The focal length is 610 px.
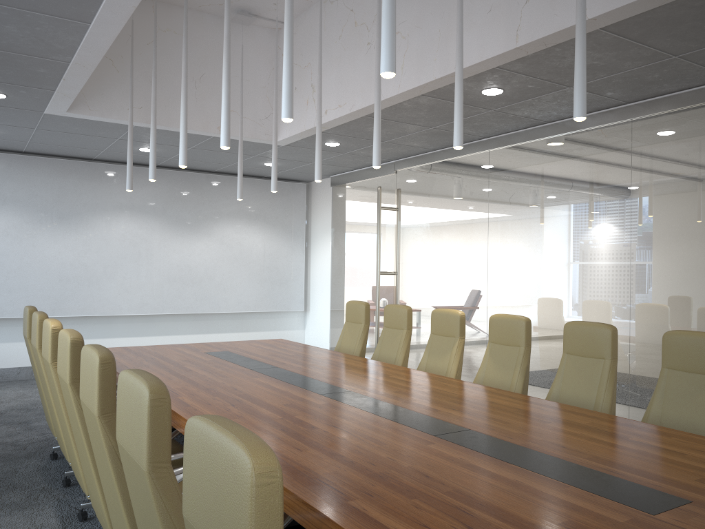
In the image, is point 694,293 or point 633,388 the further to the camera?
point 633,388

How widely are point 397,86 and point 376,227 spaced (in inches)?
153

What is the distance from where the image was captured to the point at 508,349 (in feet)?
17.1

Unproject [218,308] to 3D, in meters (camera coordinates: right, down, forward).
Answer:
(-2.40, 0.78, 10.92)

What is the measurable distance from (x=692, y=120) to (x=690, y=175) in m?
0.52

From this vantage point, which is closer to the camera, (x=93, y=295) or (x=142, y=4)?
(x=142, y=4)

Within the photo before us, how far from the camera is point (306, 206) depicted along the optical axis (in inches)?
477

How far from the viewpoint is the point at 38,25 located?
4.42 meters

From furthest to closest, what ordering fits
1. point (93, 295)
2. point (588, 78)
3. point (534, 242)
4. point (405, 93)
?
point (93, 295), point (534, 242), point (405, 93), point (588, 78)

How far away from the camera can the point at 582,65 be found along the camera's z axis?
341 centimetres

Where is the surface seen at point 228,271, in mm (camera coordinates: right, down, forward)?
(-2233, 118, 11034)

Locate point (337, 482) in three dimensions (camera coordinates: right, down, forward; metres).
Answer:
(-0.06, 0.89, 2.49)

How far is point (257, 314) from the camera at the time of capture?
37.9 ft

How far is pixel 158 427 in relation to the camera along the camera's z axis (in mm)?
1854

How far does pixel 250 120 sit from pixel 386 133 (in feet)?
5.98

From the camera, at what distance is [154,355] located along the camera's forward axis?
6.02 meters

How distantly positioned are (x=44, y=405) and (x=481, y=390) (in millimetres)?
3809

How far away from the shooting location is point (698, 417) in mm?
3786

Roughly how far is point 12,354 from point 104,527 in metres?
7.15

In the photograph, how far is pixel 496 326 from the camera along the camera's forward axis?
5.33m

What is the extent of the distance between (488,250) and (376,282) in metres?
2.28

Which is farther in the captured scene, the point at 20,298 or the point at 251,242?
the point at 251,242

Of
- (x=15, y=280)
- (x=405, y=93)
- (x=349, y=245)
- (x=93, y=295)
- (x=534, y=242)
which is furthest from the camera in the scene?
(x=349, y=245)
